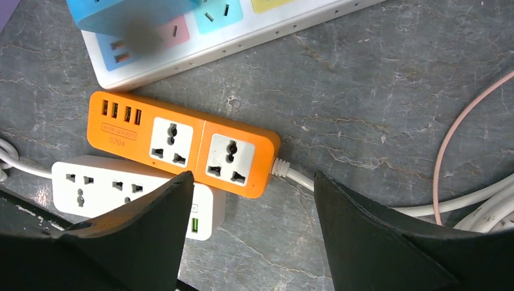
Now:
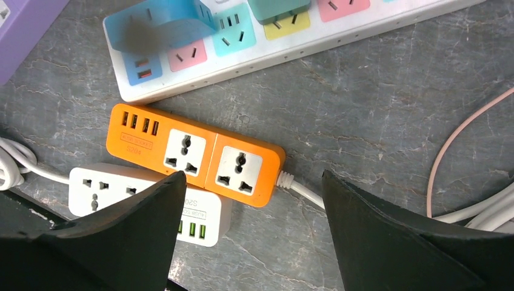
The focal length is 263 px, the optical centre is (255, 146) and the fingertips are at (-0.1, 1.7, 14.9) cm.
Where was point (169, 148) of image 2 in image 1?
[154, 138]
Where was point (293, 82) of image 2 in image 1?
[286, 61]
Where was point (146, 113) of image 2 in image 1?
[128, 101]
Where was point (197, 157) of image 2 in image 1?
[185, 147]
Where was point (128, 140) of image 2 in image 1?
[110, 131]
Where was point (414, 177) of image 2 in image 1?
[419, 160]
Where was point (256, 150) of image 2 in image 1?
[247, 138]
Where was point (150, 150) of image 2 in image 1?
[134, 140]
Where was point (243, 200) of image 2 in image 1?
[236, 191]
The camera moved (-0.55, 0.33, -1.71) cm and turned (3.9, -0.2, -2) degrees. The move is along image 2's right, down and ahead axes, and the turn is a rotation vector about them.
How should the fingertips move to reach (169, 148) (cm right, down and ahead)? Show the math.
Same point in image 1: (154, 138)
Lens distortion: small
With the camera's turn undone = (154, 138) rotated by (-3.9, 0.2, 2) degrees = (155, 152)
Disparity in x = 155 − 169 = -14 px
Pixels from centre = 155 − 255 = -100 px
Depth = (focal length × move right − pixels from centre × move ahead) ÷ disparity = (263 × (-0.55) − (-100) × (-1.71)) ÷ (-14) = (-144.65 − 171) ÷ (-14) = -315.65 ÷ (-14) = 22.5 cm
Right of the camera = (x − centre x) × depth ÷ focal length = (169 − 255) × 22.5 ÷ 263 = -7.4 cm
Down from the camera = (y − centre y) × depth ÷ focal length = (148 − 146) × 22.5 ÷ 263 = 0.2 cm
From the fingertips = (right, down, depth) − fingertips = (-7.4, 0.2, 22.5) − (-0.1, 1.7, 14.9) = (-7.3, -1.5, 7.6) cm
Is that point where the fingertips would close? no
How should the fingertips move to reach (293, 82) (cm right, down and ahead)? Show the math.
Same point in image 1: (286, 61)
Lens distortion: small
With the camera's turn undone = (286, 61) rotated by (-3.9, 0.2, 2) degrees = (289, 81)
Disparity in x = 289 − 293 = -4 px, too small to triangulate
Estimated depth ≈ 22.6 cm
Right of the camera = (x − centre x) × depth ÷ focal length = (293 − 255) × 22.6 ÷ 263 = 3.3 cm
Down from the camera = (y − centre y) × depth ÷ focal length = (82 − 146) × 22.6 ÷ 263 = -5.5 cm
From the fingertips = (right, down, depth) − fingertips = (3.3, -5.5, 22.6) − (-0.1, 1.7, 14.9) = (3.4, -7.2, 7.7) cm
Is that point where the fingertips would close? no
